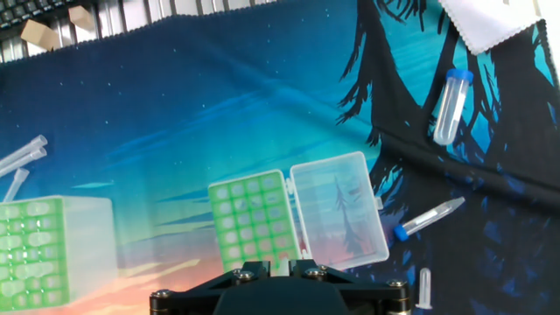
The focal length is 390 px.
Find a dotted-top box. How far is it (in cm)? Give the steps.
Pixel: (254, 221)
Endpoints: (216, 232), (290, 216)
Size in pixels = √((290 − 216)² + (232 − 216)²) = 76 px
Actual size ≈ 8.5 cm
Depth = focal length × actual size ÷ size in pixels = 390 × 8.5 ÷ 76 = 43.6 cm
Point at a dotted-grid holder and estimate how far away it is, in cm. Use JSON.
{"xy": [33, 275], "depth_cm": 44.6}
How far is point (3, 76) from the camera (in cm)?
61.2
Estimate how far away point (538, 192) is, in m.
0.543
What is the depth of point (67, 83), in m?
0.605
